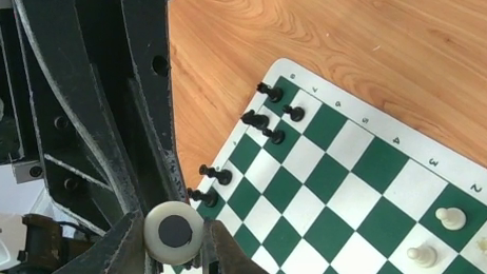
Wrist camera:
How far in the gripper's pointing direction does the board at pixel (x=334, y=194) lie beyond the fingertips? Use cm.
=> 16.2
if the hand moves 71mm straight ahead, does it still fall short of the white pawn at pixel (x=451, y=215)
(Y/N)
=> Y.
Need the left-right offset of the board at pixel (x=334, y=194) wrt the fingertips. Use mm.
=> right by 134
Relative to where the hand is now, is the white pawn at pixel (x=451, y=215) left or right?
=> right
